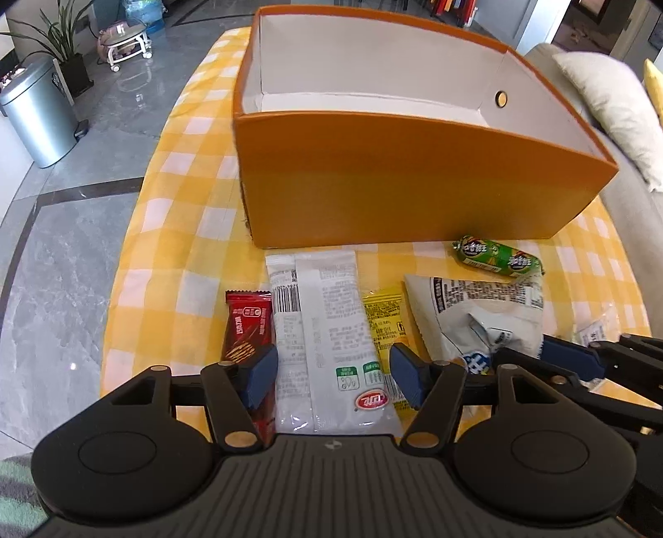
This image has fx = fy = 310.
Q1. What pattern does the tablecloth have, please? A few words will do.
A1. Yellow and white checks

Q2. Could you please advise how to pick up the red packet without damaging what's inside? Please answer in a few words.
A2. Grip it gently, without squeezing

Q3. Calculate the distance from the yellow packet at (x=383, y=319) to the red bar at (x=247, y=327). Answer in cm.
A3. 8.2 centimeters

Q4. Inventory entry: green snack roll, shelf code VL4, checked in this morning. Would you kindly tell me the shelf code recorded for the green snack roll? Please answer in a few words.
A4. Shelf code VL4

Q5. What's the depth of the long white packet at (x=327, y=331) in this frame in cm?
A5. 17.0 centimeters

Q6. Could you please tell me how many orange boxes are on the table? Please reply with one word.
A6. One

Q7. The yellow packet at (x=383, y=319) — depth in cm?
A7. 18.7 centimeters

